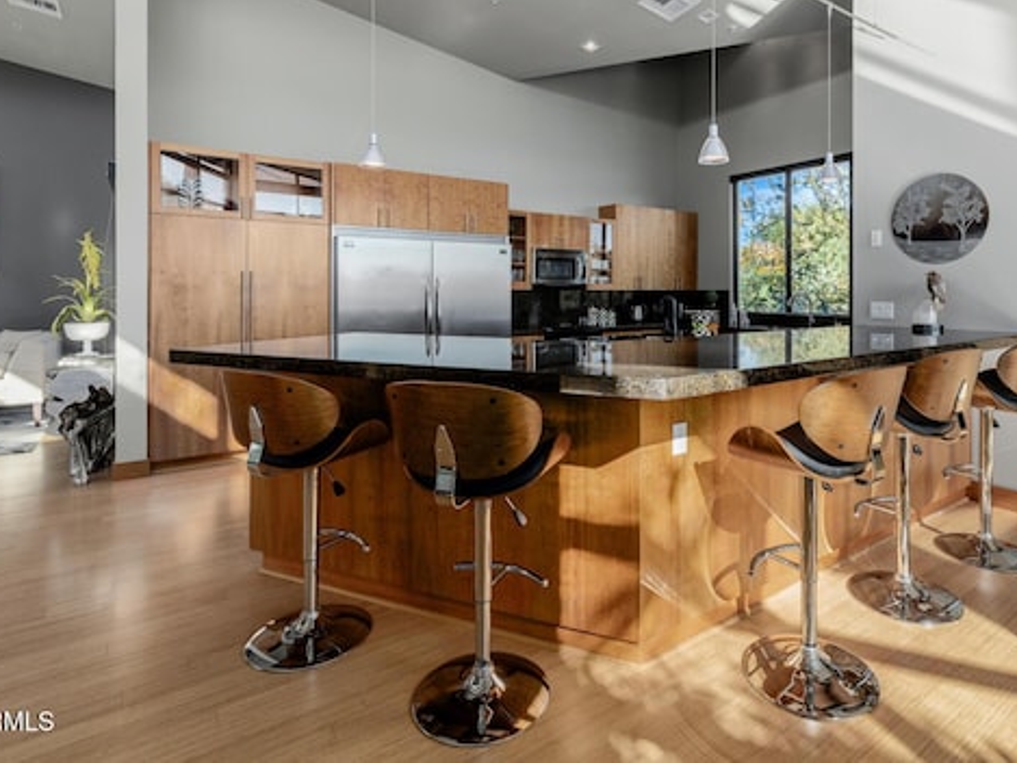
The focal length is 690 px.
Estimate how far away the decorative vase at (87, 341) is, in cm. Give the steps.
Edge pixels: (62, 330), (111, 330)
True span ≈ 37.1 cm
Apparent span = 111 - 62 = 49 px
Distance from the camera = focal length × true span / apparent span = 690 × 37.1 / 49 = 522.4 cm
